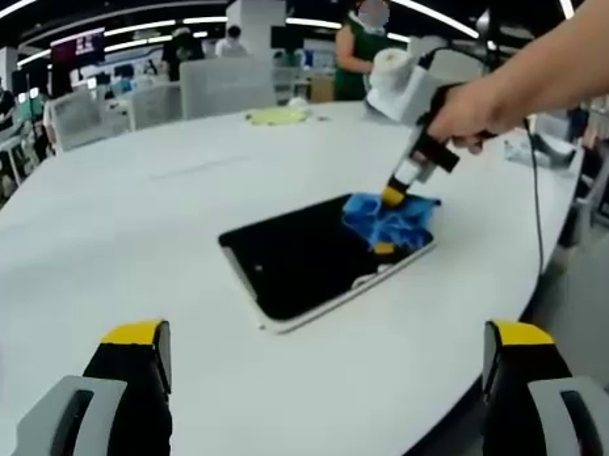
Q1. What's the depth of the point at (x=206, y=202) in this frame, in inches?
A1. Somewhere near 16.6 in.

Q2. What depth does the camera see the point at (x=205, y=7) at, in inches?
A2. Depth: 159.8 in.

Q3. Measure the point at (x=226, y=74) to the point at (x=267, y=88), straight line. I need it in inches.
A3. Roughly 8.9 in in a straight line.

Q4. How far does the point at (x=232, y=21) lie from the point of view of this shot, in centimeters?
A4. 440.5 cm from the camera.

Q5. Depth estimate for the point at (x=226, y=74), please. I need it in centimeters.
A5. The camera is 111.2 cm from the point at (x=226, y=74).

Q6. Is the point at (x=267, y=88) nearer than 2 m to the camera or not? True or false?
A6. True.

